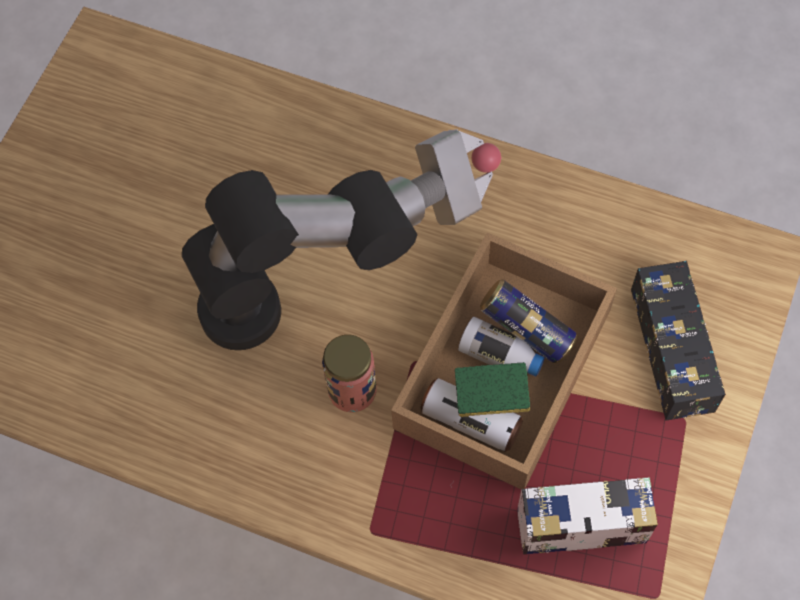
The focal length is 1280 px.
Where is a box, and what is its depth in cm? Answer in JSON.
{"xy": [677, 341], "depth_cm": 175.0}
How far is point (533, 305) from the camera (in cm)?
175.4
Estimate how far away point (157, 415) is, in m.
1.80
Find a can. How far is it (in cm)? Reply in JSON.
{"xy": [474, 426], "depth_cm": 173.1}
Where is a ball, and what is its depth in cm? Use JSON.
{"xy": [486, 157], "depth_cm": 181.0}
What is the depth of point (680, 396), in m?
1.72
